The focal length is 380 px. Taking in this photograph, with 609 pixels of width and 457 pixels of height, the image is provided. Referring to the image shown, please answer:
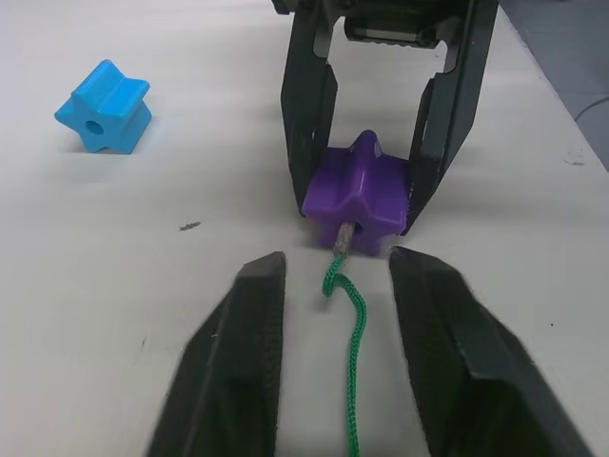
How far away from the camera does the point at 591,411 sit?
0.095m

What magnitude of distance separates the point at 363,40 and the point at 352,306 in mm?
98

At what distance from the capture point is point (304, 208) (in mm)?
115

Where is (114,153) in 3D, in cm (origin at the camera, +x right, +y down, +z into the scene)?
(-8.9, -3.4, 17.5)

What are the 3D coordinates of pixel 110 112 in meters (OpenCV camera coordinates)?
(-0.082, -0.048, 0.157)

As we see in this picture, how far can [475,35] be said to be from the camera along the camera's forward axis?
0.108 metres

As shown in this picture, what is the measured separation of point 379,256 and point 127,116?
4.74 inches

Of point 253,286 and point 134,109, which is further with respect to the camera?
point 134,109

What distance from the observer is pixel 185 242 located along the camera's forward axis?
0.451ft

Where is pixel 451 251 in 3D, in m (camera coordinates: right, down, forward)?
(0.050, 0.008, 0.128)

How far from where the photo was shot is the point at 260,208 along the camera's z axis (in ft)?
0.469

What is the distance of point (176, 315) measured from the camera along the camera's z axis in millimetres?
119

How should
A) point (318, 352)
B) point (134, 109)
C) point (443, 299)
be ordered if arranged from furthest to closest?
point (134, 109) → point (318, 352) → point (443, 299)

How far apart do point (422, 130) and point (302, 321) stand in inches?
2.68

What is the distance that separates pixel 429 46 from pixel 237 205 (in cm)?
9.1

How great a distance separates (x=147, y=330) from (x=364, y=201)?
7.7 cm

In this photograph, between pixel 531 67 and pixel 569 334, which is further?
pixel 531 67

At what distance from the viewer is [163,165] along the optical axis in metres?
0.167

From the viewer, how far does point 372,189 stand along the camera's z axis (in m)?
0.114

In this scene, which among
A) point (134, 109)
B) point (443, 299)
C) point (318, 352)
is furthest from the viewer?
point (134, 109)

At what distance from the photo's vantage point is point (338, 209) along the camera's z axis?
0.367 feet

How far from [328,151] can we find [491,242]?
6.5 centimetres
